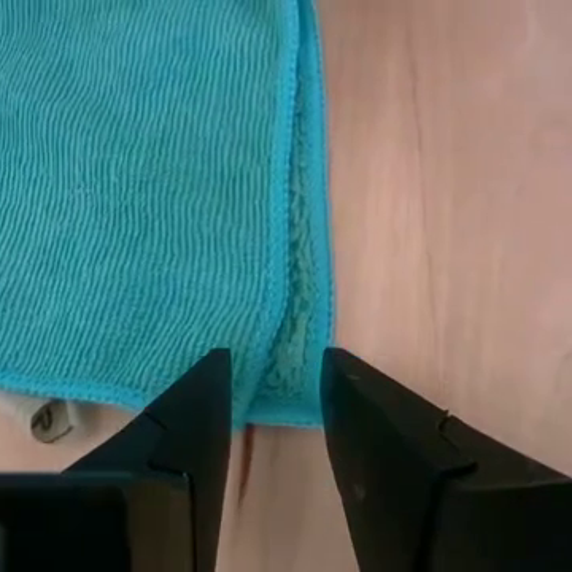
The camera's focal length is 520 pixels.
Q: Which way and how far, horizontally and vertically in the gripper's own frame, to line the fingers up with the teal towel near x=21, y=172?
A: Shift 0.071m left and 0.037m up.
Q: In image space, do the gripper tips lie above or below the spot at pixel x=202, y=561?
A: The gripper tips appear above the spot at pixel x=202, y=561 in the frame.
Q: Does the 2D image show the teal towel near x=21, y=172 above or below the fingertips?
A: The teal towel near x=21, y=172 appears above the fingertips in the 2D image.
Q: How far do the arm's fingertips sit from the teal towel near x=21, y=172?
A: I estimate 0.099m.
